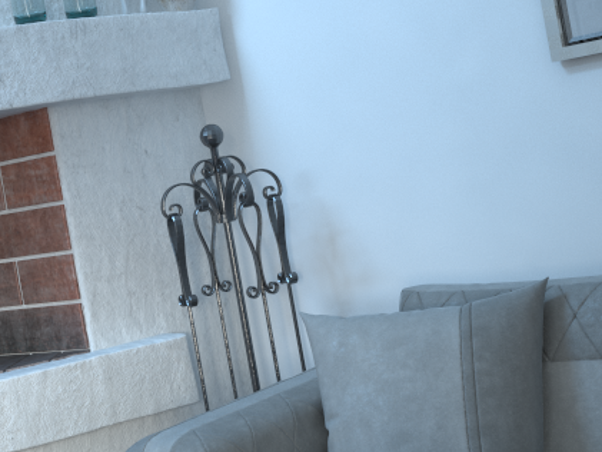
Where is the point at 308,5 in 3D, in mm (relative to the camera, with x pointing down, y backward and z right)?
(-649, -3691, 21)

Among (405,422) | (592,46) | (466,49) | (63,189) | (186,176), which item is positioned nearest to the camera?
(405,422)

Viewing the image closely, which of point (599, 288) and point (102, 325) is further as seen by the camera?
point (102, 325)

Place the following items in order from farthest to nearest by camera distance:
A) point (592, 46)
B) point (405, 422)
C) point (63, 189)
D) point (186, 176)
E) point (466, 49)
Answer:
point (186, 176) → point (63, 189) → point (466, 49) → point (592, 46) → point (405, 422)

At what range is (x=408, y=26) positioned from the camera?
11.5 feet

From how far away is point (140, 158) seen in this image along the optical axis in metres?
3.79

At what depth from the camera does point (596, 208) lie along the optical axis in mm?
3254

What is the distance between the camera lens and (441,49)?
345 cm

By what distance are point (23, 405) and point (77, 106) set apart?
0.86 m

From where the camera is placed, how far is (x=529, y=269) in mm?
3395

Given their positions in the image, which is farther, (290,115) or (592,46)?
(290,115)

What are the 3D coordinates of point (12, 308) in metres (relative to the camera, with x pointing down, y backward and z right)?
(0.25, -3.84, -0.87)

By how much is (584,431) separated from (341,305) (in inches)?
51.0

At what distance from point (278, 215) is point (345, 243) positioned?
0.24m

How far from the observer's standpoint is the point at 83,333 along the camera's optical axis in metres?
3.66

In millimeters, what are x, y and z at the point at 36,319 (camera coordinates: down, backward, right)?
(277, -3768, -785)

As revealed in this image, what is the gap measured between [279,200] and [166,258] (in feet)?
1.41

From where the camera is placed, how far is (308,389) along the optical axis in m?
2.79

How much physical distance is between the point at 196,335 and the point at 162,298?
168 mm

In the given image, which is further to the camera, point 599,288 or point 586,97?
point 586,97

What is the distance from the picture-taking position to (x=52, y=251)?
368 cm

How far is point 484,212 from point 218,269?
3.06ft

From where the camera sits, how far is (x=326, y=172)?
3744 mm
